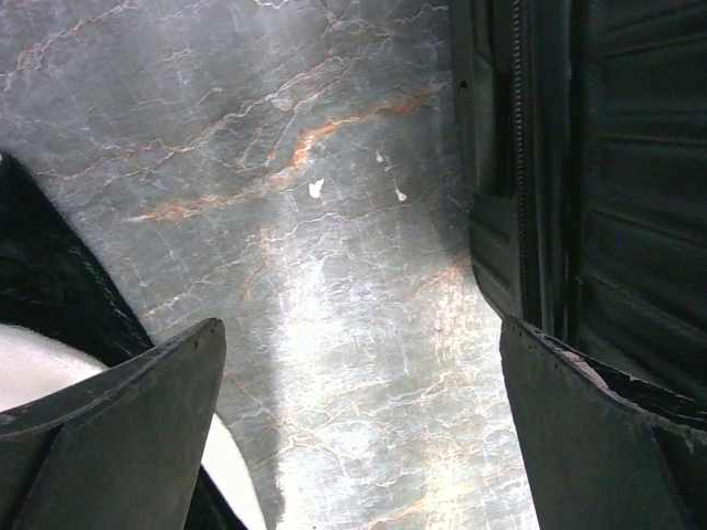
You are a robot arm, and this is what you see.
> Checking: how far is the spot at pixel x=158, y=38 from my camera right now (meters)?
Close to 0.233 meters.
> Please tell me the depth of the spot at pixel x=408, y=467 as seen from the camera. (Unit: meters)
The camera is 0.328 meters from the spot at pixel x=408, y=467.
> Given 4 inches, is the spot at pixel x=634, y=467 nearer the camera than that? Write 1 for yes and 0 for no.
1
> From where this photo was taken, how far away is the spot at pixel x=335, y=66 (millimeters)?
About 246 millimeters from the camera.
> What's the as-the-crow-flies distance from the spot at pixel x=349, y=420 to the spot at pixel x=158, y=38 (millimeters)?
Around 244 millimeters, point to point.
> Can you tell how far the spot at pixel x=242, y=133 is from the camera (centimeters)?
It's about 25.1 centimeters away.
